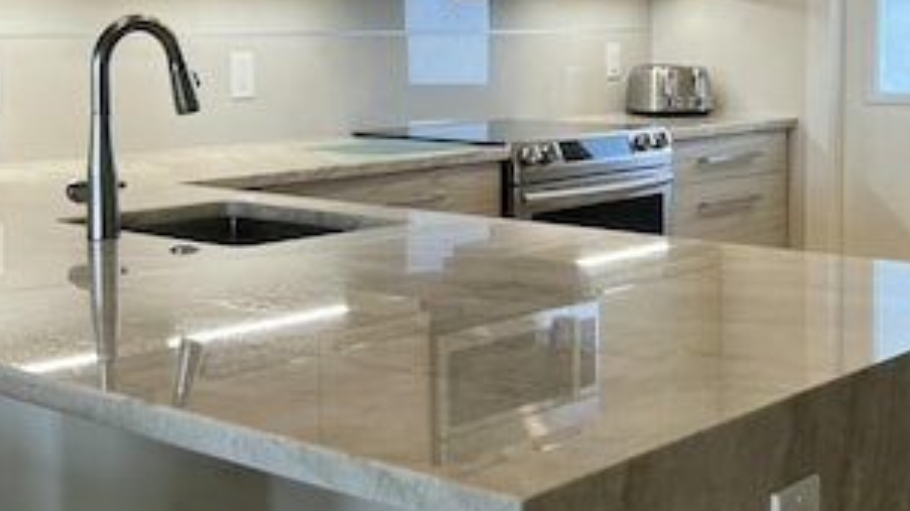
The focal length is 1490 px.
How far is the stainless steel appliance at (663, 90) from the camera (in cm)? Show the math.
Edge pixels: (624, 90), (712, 90)
Physical size ≈ 30.2 cm
Size in pixels = 712 - 624 = 88 px
Distance from the camera = focal length * physical size / size in pixels = 1490 * 30.2 / 88 = 511.3 cm
